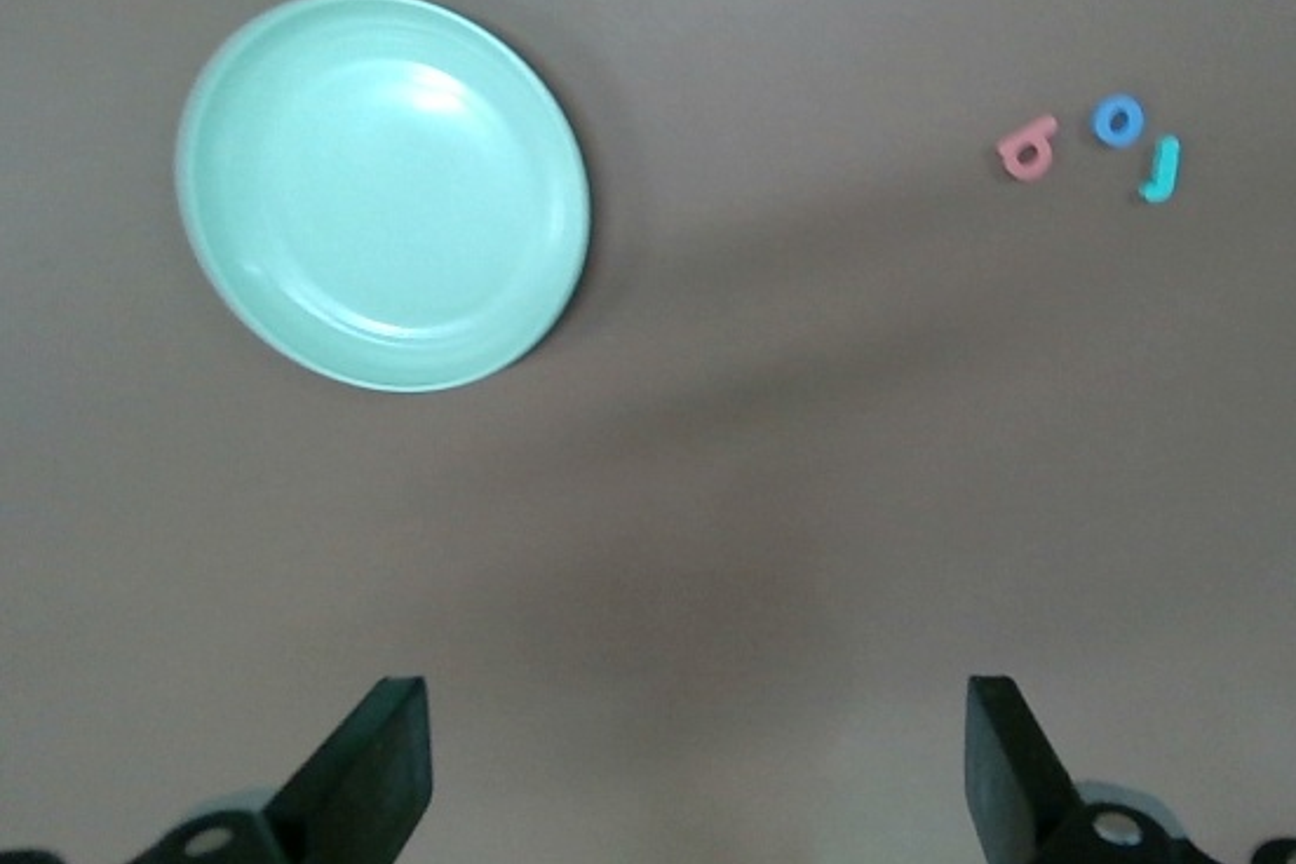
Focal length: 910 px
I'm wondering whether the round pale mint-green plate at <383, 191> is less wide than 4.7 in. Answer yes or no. no
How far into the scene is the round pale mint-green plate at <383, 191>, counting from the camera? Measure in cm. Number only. 46.6
